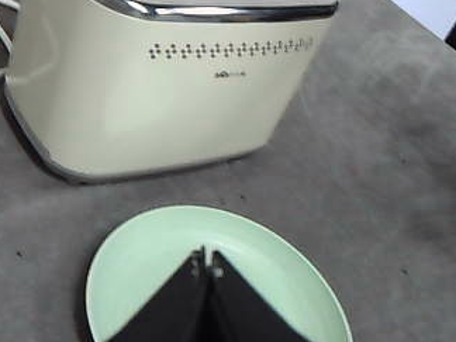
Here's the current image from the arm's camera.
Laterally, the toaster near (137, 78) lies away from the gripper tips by 0.049 m left.
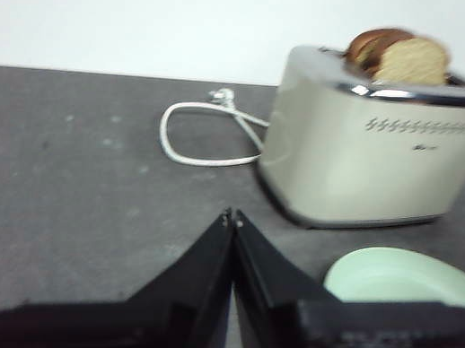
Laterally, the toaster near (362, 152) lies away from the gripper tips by 0.134 m right.
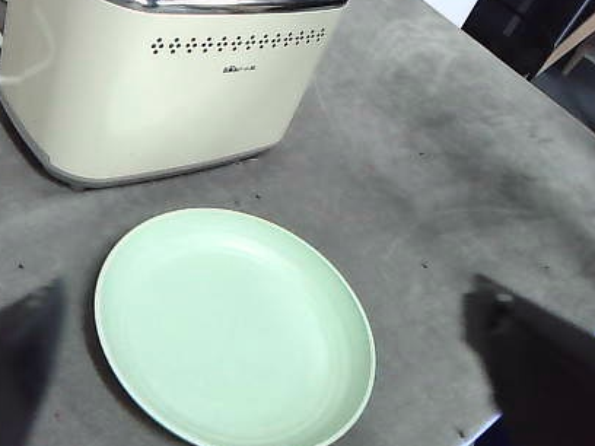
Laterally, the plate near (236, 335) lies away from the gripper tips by 0.022 m left.
